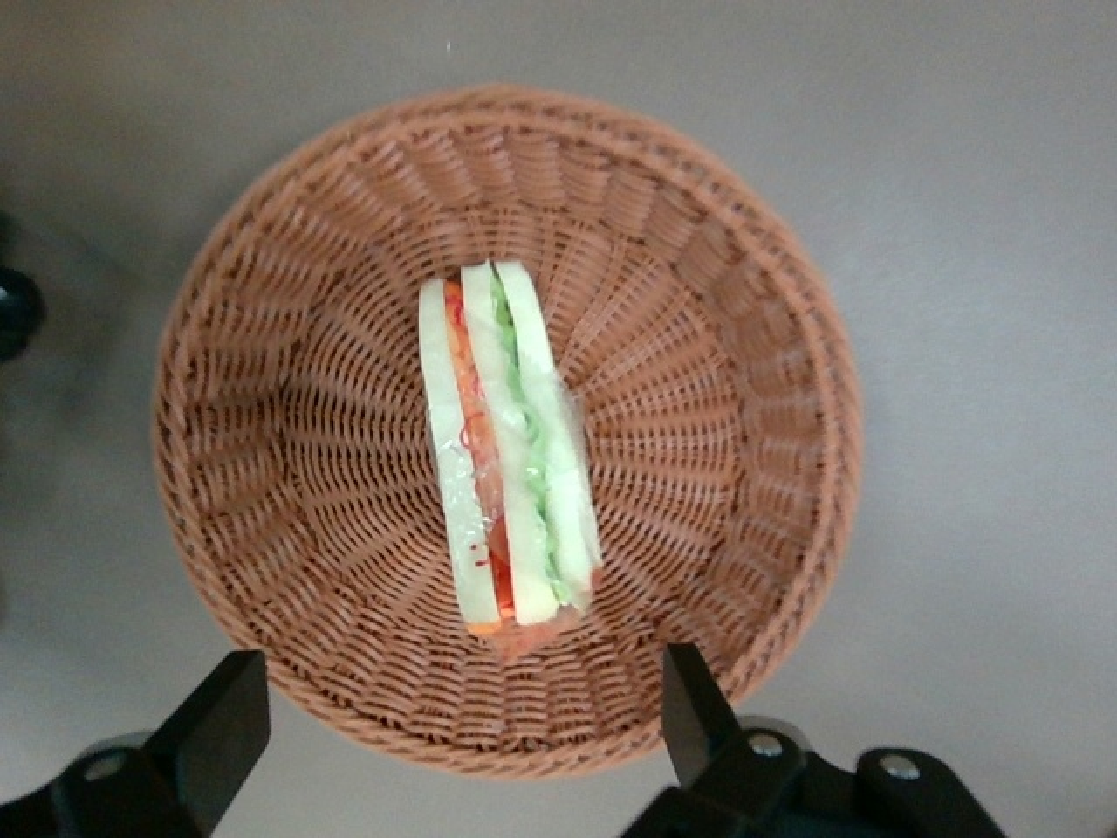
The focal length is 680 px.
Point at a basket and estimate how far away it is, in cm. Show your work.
Location: (315, 332)
Endpoints: (211, 609), (802, 254)
Size in pixels = √((802 − 211)² + (609 − 254)²) = 689 px
True size ≈ 28.9 cm
Distance from the camera = focal length × true size ÷ size in pixels = 680 × 28.9 ÷ 689 = 28.5 cm
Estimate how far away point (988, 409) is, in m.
0.319
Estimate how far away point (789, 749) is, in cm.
10.4
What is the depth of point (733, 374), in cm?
30.9
